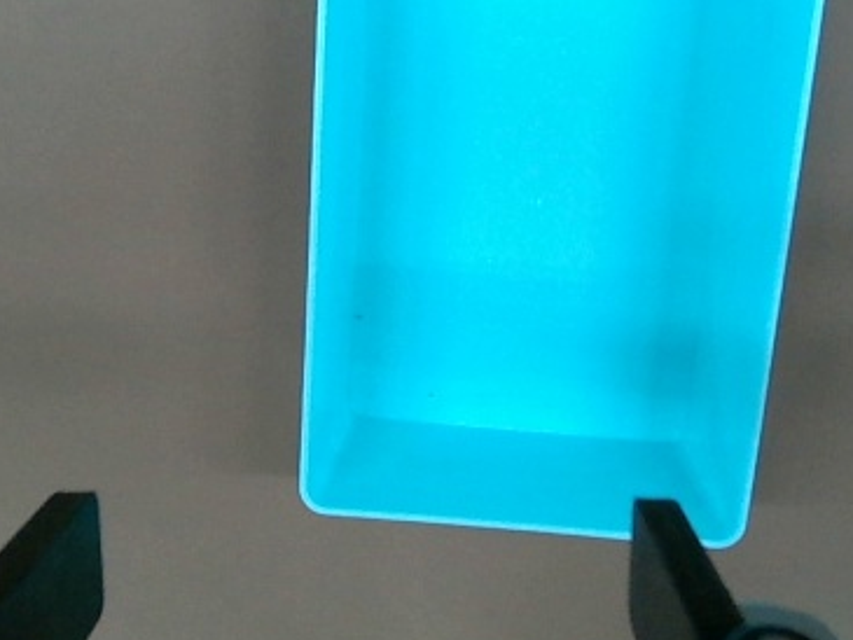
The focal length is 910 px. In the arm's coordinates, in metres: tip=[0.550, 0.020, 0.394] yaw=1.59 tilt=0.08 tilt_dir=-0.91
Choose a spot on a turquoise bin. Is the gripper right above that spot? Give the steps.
Turquoise bin: at (559, 101)
Where the gripper would land: (452, 179)
Error right in the image ≈ 0.064 m
Error up in the image ≈ 0.047 m
Image right, in the arm's axes = (cos(yaw), sin(yaw)) = (cos(1.59), sin(1.59)) = (-0.019, 1.000)
Image up, in the arm's axes = (-sin(yaw), cos(yaw)) = (-1.000, -0.019)
Move = error right · image right + error up · image up = 0.064 · (-0.019, 1.000) + 0.047 · (-1.000, -0.019) = (-0.048, 0.063) m
Target = tip + move = (0.550, 0.020) + (-0.048, 0.063) = (0.502, 0.083) m
Distance to move = √((-0.048)² + 0.063²) = 0.079 m
Lined up (within 0.02 m)? 0.079 ≥ 0.02, so no
